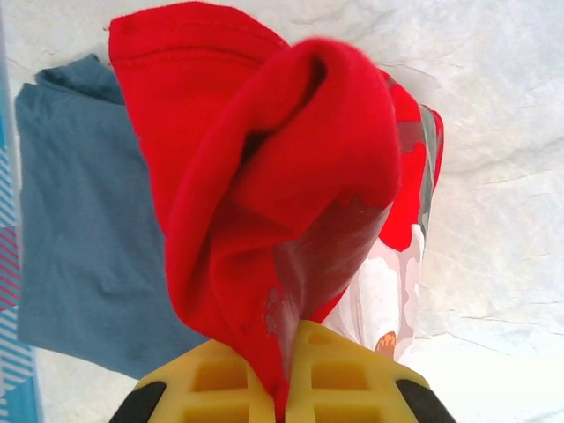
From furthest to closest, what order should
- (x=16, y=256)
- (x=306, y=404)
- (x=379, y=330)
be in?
1. (x=16, y=256)
2. (x=379, y=330)
3. (x=306, y=404)

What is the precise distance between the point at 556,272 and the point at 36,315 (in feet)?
1.316

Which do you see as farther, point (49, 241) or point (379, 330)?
point (49, 241)

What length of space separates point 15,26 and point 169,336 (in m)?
0.296

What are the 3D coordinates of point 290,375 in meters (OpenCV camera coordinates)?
(0.003, 0.030, 0.064)

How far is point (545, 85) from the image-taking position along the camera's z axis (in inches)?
8.81

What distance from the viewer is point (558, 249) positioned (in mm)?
233

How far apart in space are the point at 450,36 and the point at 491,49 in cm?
2.8

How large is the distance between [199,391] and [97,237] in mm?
248

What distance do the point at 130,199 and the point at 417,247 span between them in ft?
0.700

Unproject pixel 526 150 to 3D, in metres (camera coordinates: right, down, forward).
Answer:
(0.168, -0.042, 0.230)

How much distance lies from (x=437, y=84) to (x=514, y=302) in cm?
16.3

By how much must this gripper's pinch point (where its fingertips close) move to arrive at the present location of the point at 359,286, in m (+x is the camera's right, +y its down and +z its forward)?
(0.028, -0.010, 0.026)

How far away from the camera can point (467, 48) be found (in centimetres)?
23.0

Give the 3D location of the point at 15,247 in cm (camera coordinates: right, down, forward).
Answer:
(-27.0, 3.6, 35.3)

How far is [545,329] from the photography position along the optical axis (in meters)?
0.240

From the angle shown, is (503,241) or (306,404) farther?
(503,241)

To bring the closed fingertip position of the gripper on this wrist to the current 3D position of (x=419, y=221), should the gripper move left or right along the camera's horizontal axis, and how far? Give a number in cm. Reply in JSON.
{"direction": "right", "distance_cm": 5.6}

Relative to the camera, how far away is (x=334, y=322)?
4.45 inches

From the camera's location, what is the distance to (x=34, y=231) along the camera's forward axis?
281 millimetres

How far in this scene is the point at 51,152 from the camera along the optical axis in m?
0.261

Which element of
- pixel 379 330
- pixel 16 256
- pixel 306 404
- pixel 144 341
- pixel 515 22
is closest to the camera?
pixel 306 404

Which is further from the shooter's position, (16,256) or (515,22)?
(16,256)

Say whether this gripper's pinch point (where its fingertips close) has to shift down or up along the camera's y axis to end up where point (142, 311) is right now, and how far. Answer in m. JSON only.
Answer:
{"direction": "down", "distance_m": 0.043}

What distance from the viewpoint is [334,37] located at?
9.72 inches

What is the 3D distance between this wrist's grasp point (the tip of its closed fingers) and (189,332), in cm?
19.4

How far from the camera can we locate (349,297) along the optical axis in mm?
116
